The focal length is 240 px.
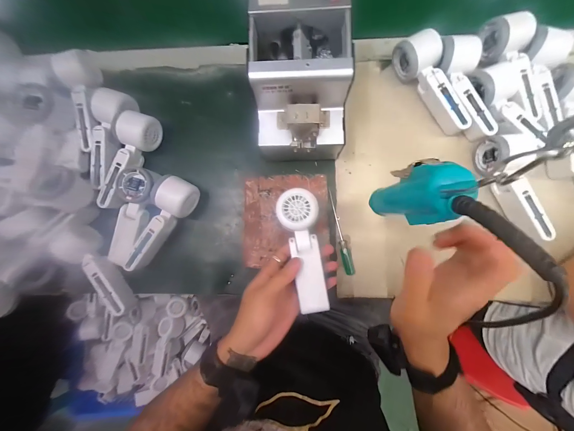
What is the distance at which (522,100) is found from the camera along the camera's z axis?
0.366 meters

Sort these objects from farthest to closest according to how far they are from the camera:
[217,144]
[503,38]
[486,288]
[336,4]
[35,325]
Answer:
[35,325]
[217,144]
[503,38]
[336,4]
[486,288]

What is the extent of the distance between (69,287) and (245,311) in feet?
1.152

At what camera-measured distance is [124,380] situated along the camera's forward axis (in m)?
0.694

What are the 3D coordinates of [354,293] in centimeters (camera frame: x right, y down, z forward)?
(10.9, 12.7, 39.6)

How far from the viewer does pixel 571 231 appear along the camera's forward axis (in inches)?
15.17

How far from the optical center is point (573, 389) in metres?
0.376

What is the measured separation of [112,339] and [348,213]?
0.694m

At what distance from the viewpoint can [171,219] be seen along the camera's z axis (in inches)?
15.42

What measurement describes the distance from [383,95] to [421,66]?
2.55 inches

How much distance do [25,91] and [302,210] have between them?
1.357ft

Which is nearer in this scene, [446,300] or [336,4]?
[446,300]

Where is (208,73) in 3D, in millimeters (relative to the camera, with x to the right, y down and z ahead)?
(-140, -252, 433)

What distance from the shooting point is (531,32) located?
1.170 feet

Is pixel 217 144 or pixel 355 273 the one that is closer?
pixel 355 273

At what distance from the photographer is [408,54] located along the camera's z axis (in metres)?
0.365

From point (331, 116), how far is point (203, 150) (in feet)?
0.956

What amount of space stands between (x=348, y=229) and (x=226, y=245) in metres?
0.208

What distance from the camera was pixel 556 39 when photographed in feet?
1.176

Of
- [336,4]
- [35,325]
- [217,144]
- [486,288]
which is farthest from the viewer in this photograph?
[35,325]

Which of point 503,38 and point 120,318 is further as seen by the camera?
point 120,318

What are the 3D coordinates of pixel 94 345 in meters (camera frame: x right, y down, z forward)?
(-0.500, 0.338, 0.632)

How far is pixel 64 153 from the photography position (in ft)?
1.053
